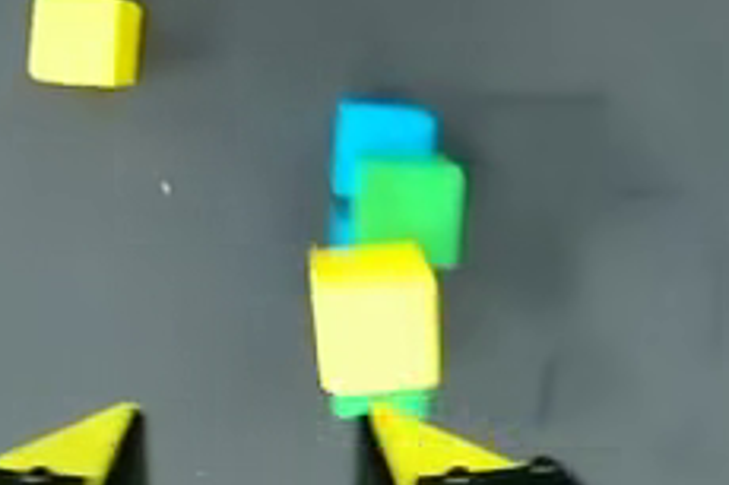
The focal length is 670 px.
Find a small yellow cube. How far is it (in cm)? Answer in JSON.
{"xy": [369, 290], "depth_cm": 16.4}
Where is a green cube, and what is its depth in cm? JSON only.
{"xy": [404, 194], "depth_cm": 19.1}
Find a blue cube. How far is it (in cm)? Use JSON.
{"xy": [375, 128], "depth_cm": 21.7}
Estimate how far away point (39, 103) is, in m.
0.255
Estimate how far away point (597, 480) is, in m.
0.263
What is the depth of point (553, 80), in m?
0.240
